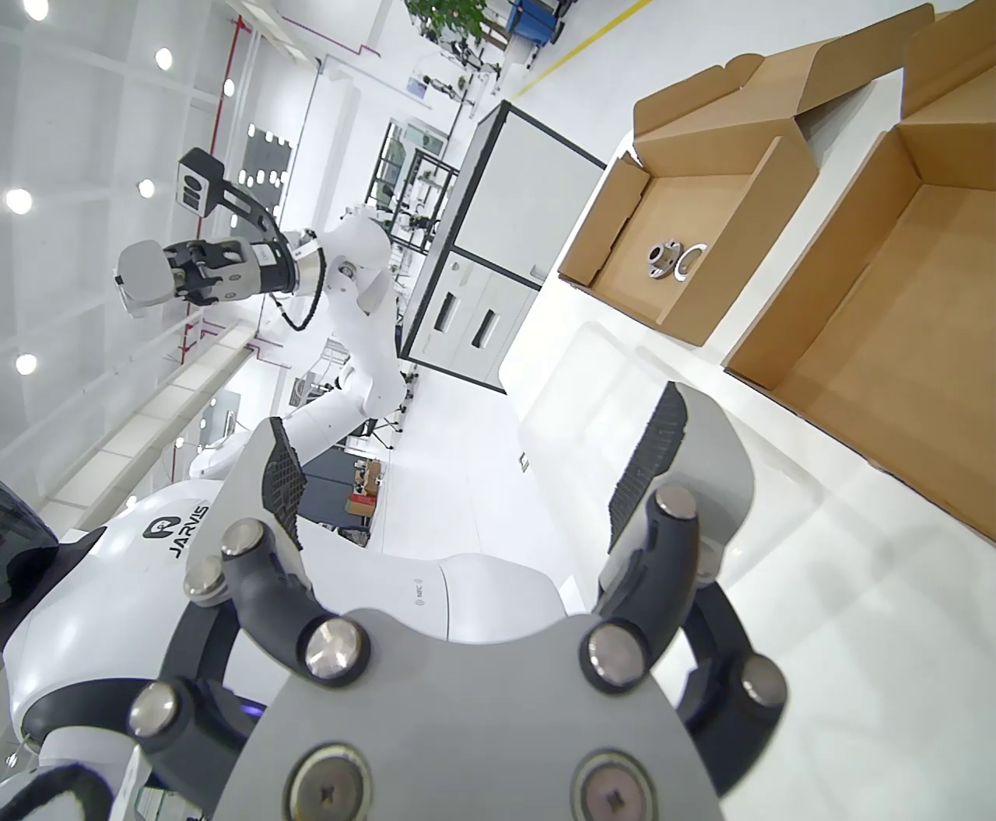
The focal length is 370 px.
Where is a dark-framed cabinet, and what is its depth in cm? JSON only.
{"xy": [482, 256], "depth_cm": 107.5}
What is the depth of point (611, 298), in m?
0.61
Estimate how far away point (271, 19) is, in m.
3.69
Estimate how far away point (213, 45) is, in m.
4.03
